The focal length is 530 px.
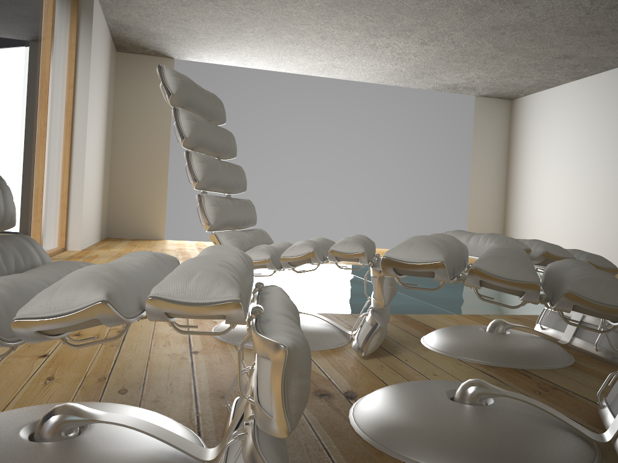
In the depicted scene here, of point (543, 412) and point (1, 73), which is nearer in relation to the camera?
point (543, 412)

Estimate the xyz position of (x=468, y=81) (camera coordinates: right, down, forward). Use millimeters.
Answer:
(2248, -1886, 7535)

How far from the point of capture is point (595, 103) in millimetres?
6813

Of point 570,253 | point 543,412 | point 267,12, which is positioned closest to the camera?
point 543,412

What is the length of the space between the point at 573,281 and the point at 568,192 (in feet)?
22.8

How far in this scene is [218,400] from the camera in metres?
1.32

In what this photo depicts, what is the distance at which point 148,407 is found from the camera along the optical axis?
1.24 metres

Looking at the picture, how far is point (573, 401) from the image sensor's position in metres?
1.46

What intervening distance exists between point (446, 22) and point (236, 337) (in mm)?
4484

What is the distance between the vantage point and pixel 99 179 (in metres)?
6.02

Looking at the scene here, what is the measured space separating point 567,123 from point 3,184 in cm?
752

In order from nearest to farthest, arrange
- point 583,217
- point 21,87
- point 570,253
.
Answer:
point 570,253, point 21,87, point 583,217

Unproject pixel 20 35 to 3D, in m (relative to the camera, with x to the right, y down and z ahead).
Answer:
(-1.76, -1.10, 3.26)

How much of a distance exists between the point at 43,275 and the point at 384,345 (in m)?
1.33

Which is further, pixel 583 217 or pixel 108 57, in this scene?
pixel 583 217

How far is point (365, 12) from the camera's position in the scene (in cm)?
519

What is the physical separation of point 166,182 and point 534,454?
263 inches

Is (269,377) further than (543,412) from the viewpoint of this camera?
No

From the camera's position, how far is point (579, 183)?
6999 millimetres

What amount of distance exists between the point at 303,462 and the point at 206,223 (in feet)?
3.31

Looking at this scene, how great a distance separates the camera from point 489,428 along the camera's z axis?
3.58ft

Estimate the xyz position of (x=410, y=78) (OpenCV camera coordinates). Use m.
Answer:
(1.43, -1.93, 7.51)

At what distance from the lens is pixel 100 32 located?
18.0ft
